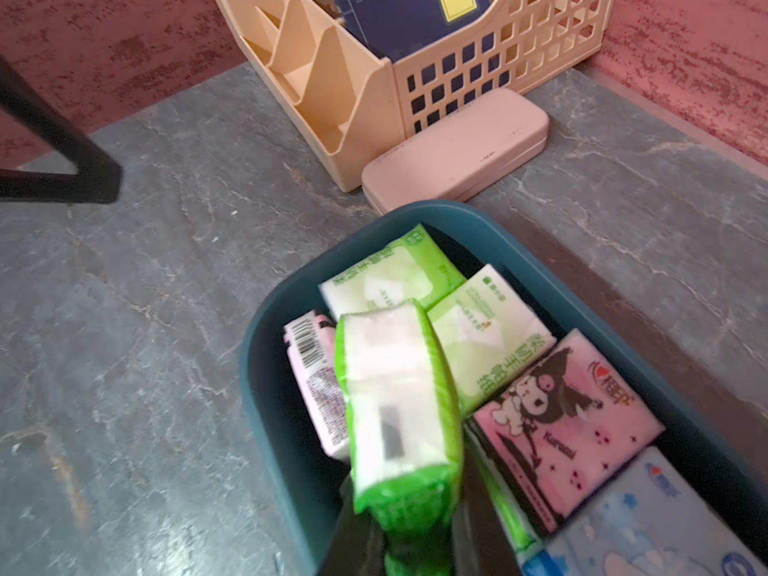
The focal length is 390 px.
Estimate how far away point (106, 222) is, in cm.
37.3
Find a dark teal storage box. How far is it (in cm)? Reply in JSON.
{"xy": [467, 233], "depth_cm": 24.9}
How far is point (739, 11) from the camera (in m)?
0.30
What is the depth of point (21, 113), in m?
0.14
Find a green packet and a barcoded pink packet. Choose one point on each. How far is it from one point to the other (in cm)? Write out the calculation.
Green packet: at (494, 336), depth ~ 20.0 cm
Barcoded pink packet: at (310, 334), depth ~ 21.7 cm
Offset in the image plane ~ 10.0 cm
Depth offset = 21.7 - 20.0 = 1.7 cm
Total distance = sqrt(offset in the image plane**2 + depth offset**2) = sqrt(10.0**2 + 1.7**2) = 10.1 cm
